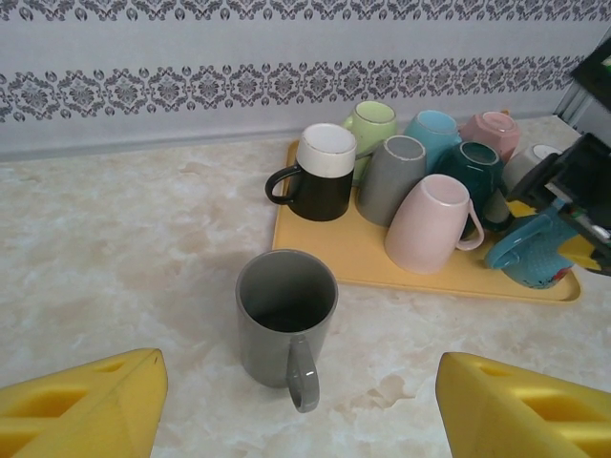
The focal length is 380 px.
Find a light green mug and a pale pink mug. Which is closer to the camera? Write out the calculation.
Light green mug: pixel (372, 119), depth ≈ 49.0 cm
Pale pink mug: pixel (423, 238), depth ≈ 42.0 cm
Depths: 42.0 < 49.0
Answer: pale pink mug
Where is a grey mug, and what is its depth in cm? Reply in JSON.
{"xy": [284, 288], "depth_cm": 34.2}
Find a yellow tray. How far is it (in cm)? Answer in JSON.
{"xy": [348, 243], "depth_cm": 47.9}
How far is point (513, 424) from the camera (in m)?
0.062
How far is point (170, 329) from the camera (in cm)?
38.2
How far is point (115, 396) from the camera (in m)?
0.070
